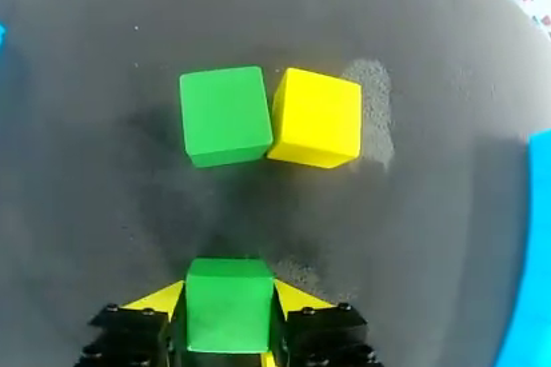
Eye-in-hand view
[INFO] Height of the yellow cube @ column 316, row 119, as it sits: 0.03 meters
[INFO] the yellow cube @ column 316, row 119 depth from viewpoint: 0.09 meters
